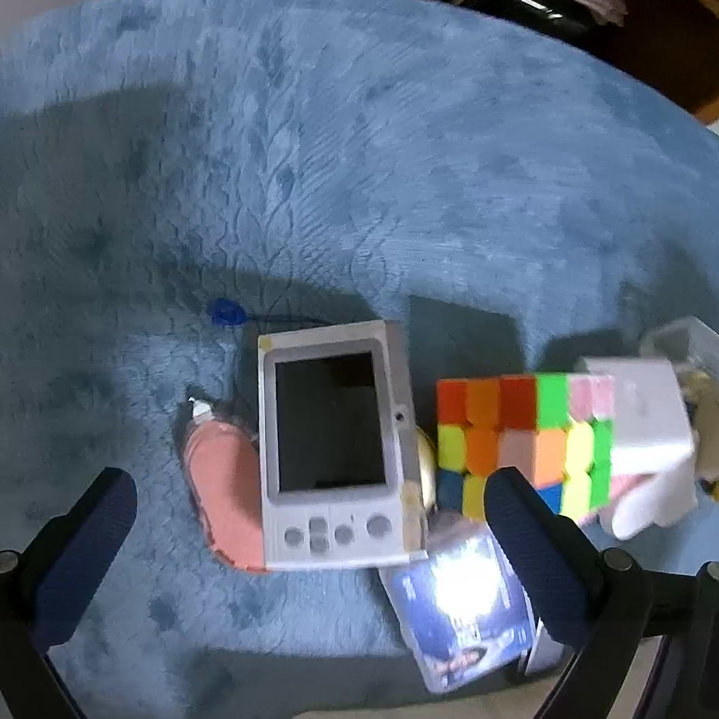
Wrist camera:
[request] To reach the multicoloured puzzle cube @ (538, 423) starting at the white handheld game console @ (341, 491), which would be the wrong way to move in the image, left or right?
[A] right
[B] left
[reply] [B] left
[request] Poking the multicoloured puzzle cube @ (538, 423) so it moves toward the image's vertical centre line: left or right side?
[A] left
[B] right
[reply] [B] right
